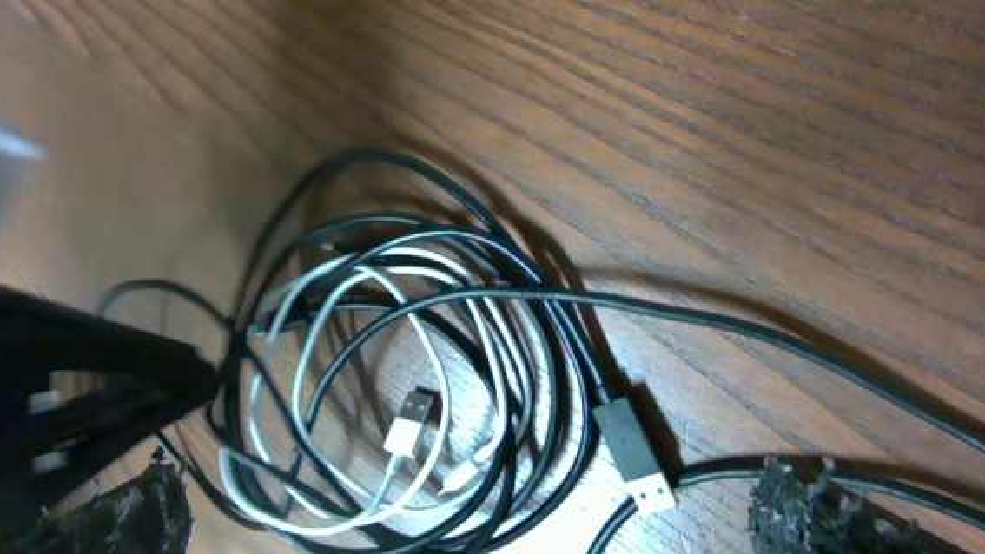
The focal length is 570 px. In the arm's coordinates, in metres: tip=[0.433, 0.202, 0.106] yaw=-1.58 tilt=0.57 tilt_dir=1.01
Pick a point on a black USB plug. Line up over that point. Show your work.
Black USB plug: pixel (629, 445)
Spot straight below the gripper: (622, 371)
Error right in the image ≈ 0.005 m
Error up in the image ≈ -0.023 m
Image right, in the arm's axes = (cos(yaw), sin(yaw)) = (cos(-1.58), sin(-1.58)) = (-0.009, -1.000)
Image up, in the arm's axes = (-sin(yaw), cos(yaw)) = (1.000, -0.009)
Move = error right · image right + error up · image up = 0.005 · (-0.009, -1.000) + (-0.023) · (1.000, -0.009) = (-0.023, -0.005) m
New position = tip + move = (0.433, 0.202) + (-0.023, -0.005) = (0.410, 0.197) m
Distance to move = √((-0.023)² + (-0.005)²) = 0.024 m
Already lined up (within 0.02 m)? 0.024 ≥ 0.02, so no
